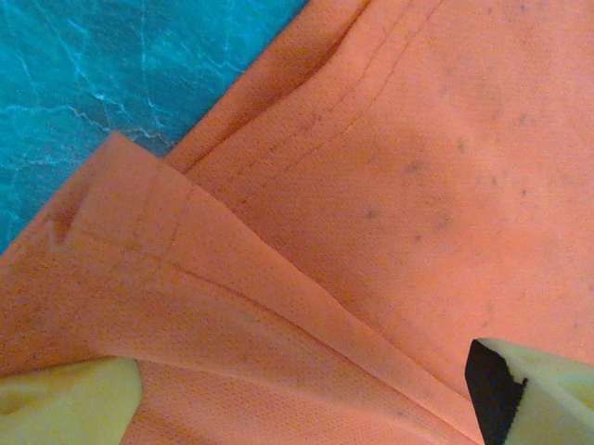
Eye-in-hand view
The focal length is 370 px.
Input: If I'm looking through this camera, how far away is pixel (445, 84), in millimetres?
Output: 104 mm
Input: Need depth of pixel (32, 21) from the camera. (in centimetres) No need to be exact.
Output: 7 cm
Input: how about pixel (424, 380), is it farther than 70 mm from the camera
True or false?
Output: True
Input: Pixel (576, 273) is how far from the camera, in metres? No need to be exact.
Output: 0.15 m
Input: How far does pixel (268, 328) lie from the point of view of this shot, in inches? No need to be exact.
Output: 4 in
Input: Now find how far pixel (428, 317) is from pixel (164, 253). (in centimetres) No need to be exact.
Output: 9 cm
